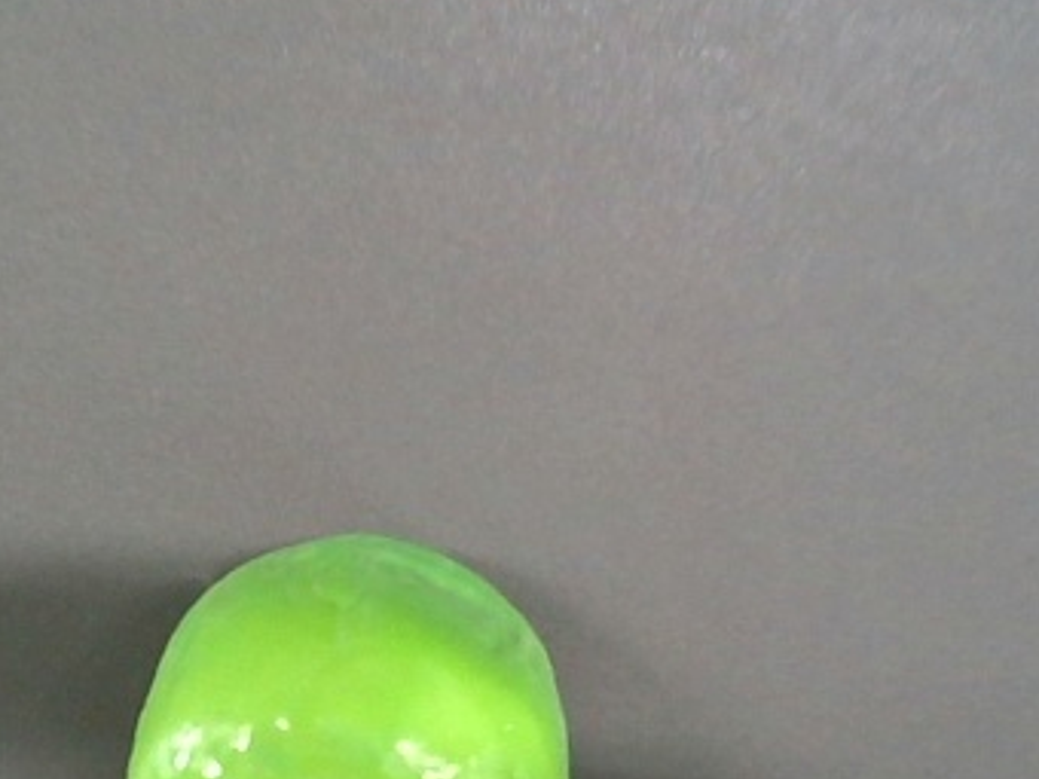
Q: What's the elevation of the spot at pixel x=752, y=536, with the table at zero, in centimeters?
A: It's 0.0 cm up.
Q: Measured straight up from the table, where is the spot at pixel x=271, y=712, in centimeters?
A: It's 6.6 cm up.
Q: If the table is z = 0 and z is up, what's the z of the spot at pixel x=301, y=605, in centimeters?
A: Its height is 4.8 cm.
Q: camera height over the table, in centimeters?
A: It's 22.9 cm up.
